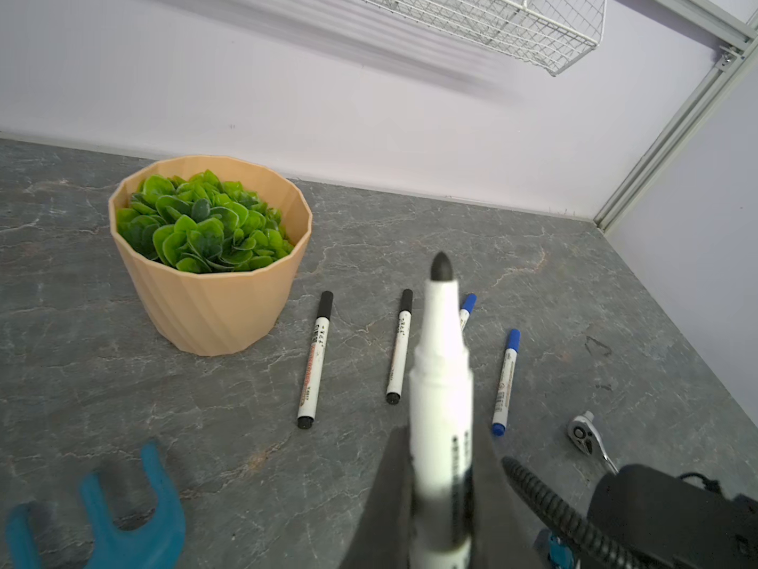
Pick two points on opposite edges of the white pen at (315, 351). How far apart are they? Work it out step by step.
Physical span: about 13.6 cm
Edges: (303, 429), (326, 291)
Span in the image = sqrt((326 - 303)^2 + (429 - 291)^2) = 140 px
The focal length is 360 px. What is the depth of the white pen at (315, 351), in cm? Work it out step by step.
Distance from the camera = focal length * physical span / span in the image = 360 * 13.6 / 140 = 35.0 cm
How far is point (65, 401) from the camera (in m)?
0.27
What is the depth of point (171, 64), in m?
0.43
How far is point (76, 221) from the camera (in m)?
0.36
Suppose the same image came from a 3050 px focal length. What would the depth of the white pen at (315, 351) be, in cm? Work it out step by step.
Distance from the camera = focal length * physical span / span in the image = 3050 * 13.6 / 140 = 296.3 cm
